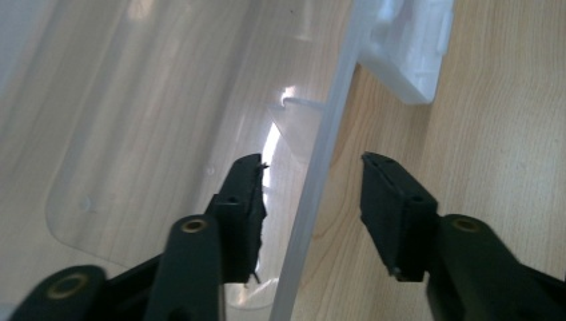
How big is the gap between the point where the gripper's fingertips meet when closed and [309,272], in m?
0.074

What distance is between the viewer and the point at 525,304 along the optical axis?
4.9 centimetres

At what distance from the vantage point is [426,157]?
16.3cm

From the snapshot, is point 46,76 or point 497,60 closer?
point 497,60

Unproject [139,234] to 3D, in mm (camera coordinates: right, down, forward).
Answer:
(-90, 47, 182)

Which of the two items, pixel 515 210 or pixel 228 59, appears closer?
pixel 515 210

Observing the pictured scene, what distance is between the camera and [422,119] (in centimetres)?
16.7

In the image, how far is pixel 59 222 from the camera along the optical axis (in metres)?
0.193

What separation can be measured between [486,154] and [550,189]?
0.034 meters

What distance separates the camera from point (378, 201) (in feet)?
0.286

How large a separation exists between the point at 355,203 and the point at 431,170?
4.6cm

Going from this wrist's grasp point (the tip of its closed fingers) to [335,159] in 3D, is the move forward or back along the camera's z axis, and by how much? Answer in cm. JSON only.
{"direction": "forward", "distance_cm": 5.8}

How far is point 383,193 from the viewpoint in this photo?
0.083 meters

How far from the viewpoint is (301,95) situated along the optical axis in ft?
0.594

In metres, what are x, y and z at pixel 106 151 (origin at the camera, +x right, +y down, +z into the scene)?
(-0.120, -0.006, 0.197)

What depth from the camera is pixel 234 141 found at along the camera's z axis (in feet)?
0.600

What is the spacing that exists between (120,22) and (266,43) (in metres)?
0.116

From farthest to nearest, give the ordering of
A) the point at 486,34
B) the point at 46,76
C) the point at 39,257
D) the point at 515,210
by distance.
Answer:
the point at 46,76
the point at 39,257
the point at 486,34
the point at 515,210

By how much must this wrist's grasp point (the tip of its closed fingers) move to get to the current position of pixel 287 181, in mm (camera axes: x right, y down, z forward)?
(-7, 6, 60)

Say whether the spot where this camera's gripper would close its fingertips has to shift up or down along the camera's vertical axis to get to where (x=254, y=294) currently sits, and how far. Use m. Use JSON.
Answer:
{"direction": "down", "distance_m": 0.070}

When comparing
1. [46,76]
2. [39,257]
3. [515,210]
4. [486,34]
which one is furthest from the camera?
[46,76]

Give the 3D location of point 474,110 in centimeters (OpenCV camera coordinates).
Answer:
(11.0, -2.8, 16.3)

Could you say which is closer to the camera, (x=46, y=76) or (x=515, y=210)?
(x=515, y=210)

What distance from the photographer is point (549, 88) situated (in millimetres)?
159

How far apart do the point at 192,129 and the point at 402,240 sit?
5.96 inches

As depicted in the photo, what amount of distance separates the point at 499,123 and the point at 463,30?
6.1 centimetres

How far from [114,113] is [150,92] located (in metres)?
0.030
